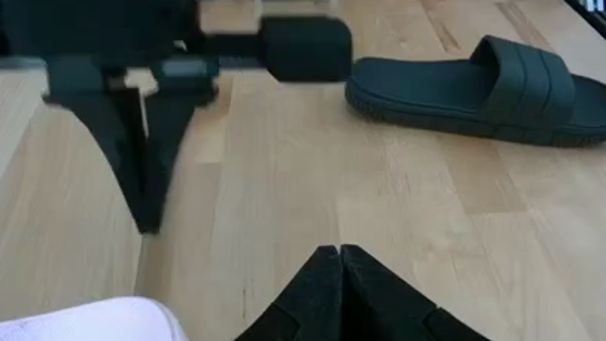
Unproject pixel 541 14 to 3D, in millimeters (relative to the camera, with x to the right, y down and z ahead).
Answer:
(301, -197, 616)

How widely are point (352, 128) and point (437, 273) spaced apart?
0.170 m

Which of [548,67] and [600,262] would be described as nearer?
[600,262]

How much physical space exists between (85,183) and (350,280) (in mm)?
302

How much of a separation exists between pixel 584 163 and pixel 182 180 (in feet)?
1.095

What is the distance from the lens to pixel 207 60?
0.213m

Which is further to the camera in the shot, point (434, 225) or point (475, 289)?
point (434, 225)

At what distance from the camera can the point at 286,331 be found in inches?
2.55

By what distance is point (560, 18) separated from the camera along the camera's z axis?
0.604 metres

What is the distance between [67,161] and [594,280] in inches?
14.87

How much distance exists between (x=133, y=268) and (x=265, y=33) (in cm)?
16.6

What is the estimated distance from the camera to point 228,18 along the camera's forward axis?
2.067 feet

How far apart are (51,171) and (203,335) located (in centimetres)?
16.9

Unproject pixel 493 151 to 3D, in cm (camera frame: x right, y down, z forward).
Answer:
(16.3, -1.6, 41.6)

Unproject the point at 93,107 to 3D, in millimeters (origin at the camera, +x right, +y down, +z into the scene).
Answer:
(-91, -27, 207)

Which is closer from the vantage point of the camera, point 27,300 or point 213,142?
point 27,300

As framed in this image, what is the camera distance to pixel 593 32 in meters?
0.574

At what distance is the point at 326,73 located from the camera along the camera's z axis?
0.674ft

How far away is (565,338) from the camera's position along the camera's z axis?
0.936 ft

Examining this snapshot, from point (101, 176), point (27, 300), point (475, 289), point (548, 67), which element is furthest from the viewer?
point (548, 67)

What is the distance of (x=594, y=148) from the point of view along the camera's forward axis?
0.416 metres

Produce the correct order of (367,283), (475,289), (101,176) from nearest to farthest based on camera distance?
(367,283) < (475,289) < (101,176)

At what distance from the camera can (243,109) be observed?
476 millimetres
